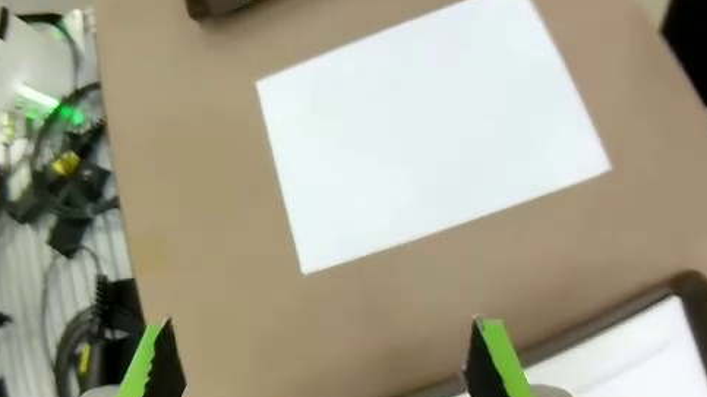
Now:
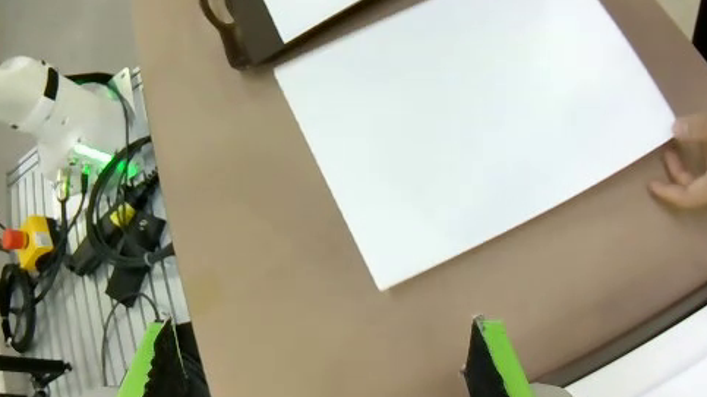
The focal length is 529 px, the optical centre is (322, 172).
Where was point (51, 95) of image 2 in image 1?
[1, 36]
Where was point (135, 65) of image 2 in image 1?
[87, 6]
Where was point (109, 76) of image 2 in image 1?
[59, 17]
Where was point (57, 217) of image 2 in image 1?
[0, 162]
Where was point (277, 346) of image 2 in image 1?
[223, 312]
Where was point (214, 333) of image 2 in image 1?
[158, 294]
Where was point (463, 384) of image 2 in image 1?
[410, 363]
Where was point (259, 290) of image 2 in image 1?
[207, 253]
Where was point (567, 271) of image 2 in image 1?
[522, 258]
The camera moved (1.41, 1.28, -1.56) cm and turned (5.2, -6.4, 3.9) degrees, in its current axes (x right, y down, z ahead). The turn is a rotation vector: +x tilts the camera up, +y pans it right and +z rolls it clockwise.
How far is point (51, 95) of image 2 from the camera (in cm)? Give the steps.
In image 1: (1, 36)
Lens distortion: too large to triangulate
Estimated depth ≈ 75.8 cm
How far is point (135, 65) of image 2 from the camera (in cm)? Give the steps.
In image 1: (87, 6)
Lens distortion: too large to triangulate
Estimated depth ≈ 211.8 cm
